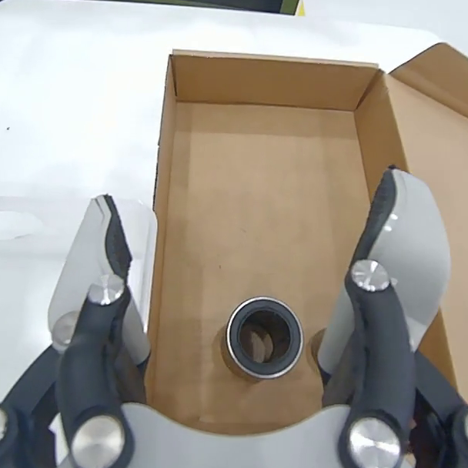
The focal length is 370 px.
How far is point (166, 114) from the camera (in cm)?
33.3
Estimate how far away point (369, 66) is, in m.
0.368
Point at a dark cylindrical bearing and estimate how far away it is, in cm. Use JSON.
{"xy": [263, 335], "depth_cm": 27.5}
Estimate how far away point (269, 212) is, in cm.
35.7
